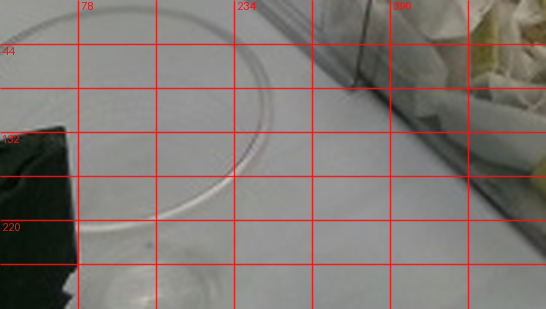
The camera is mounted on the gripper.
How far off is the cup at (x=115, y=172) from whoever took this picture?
19.2 cm

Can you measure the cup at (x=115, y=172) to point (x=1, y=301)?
11.8 cm

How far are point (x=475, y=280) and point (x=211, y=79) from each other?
12.3 cm

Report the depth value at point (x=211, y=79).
17.0 cm

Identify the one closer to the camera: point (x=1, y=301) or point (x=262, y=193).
point (x=1, y=301)

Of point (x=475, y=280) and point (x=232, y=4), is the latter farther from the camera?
yes

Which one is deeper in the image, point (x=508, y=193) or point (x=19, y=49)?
point (x=508, y=193)

